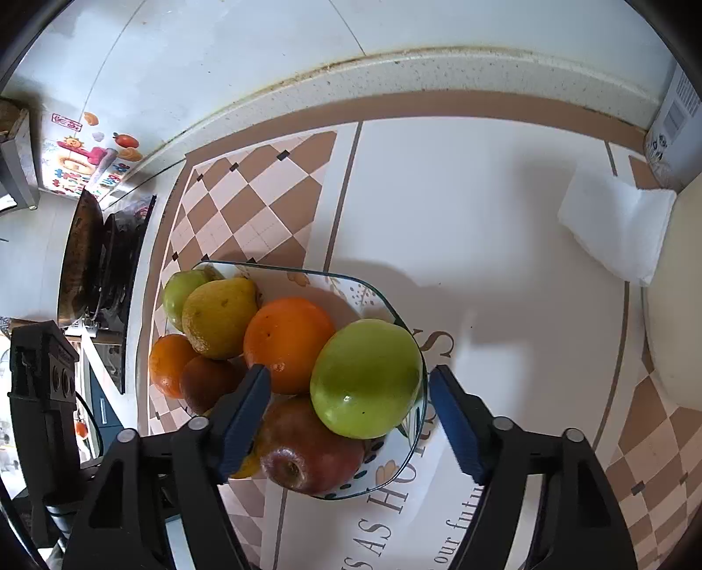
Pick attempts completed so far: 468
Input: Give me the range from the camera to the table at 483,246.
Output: In this image, the depth of the table at 483,246 is roughly 15.9 cm.
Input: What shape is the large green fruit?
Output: The large green fruit is round.
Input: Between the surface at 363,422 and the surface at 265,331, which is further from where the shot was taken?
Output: As for the surface at 265,331 and the surface at 363,422, the farther away is the surface at 265,331.
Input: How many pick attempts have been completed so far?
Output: So far, 468 pick attempts have been completed.
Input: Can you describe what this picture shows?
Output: A dark gripper is positioned around a patterned dish of mixed fruit on a tabletop with a checkered design, with a pan and stove off to the left.
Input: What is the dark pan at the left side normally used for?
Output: It is normally used for cooking food on a stove.
